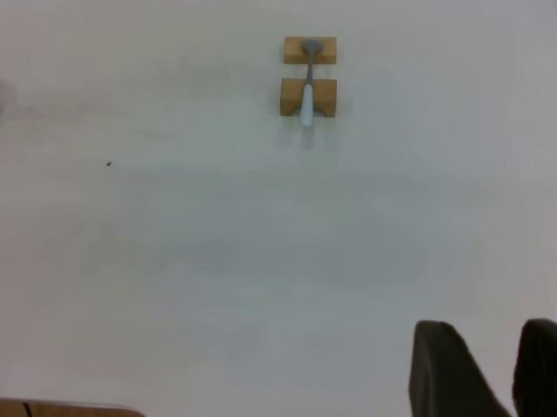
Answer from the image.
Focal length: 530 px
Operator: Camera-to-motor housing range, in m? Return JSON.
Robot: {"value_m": null}
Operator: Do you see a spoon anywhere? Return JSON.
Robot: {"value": true}
